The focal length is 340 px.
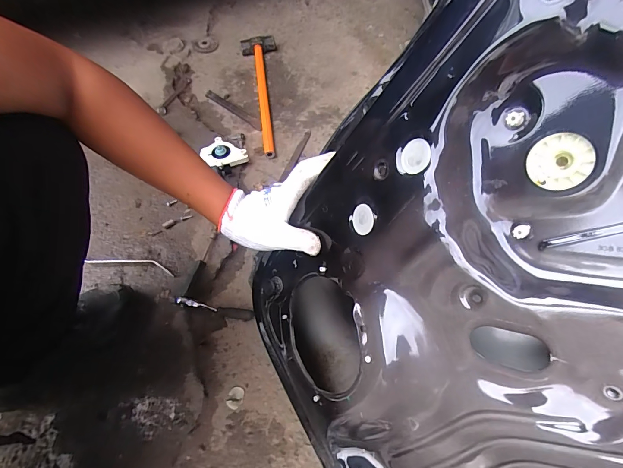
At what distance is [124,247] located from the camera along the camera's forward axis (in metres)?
0.729

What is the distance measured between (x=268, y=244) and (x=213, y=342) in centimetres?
31.2

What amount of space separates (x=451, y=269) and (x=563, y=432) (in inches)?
6.05

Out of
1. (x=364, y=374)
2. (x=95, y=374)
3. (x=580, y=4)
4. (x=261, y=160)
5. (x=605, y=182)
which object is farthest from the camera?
(x=261, y=160)

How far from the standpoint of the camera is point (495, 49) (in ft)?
0.816

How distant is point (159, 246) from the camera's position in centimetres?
73.1

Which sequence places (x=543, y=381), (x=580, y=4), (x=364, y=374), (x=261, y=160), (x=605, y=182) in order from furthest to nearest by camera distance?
(x=261, y=160) > (x=364, y=374) > (x=543, y=381) > (x=605, y=182) > (x=580, y=4)

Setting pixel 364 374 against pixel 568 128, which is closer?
pixel 568 128

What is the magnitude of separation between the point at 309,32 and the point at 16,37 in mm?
838

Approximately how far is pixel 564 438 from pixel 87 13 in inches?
47.16

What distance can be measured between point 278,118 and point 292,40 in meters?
0.277

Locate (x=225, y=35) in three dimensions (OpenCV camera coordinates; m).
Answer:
(-0.263, -0.610, 1.037)

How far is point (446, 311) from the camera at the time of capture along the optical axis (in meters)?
0.310

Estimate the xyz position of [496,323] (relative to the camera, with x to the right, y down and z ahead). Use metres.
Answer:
(0.158, 0.076, 0.288)

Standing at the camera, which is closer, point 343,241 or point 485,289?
point 485,289

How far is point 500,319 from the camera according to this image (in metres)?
0.285

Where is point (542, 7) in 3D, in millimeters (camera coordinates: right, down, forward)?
(152, -149, 222)

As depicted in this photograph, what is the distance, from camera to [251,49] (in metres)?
0.971

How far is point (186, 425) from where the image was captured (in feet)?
1.820

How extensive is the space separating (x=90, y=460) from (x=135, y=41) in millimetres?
1033

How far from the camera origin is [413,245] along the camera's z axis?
1.017 feet

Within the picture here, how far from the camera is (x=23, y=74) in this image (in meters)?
0.290

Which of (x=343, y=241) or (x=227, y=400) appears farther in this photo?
(x=227, y=400)
